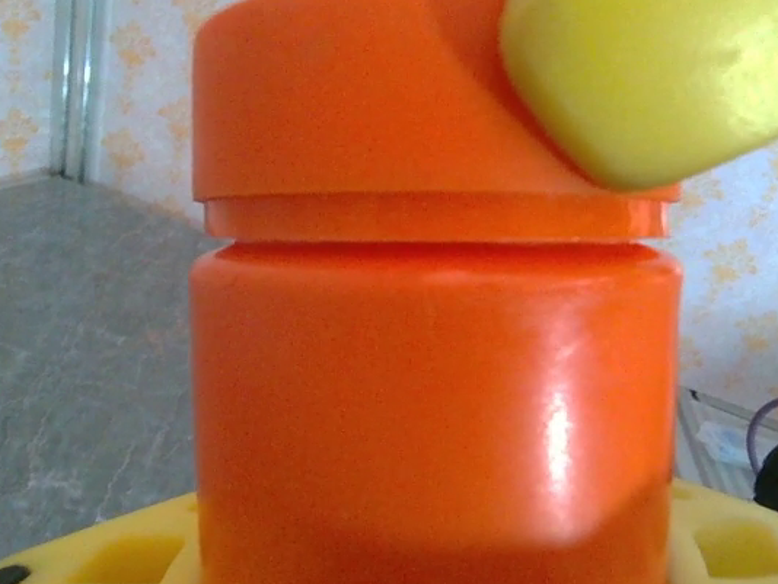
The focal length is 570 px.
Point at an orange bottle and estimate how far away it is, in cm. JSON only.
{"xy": [436, 318], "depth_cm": 4.8}
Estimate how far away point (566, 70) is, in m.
0.044
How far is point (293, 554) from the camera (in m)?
0.054
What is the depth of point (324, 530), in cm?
5.2
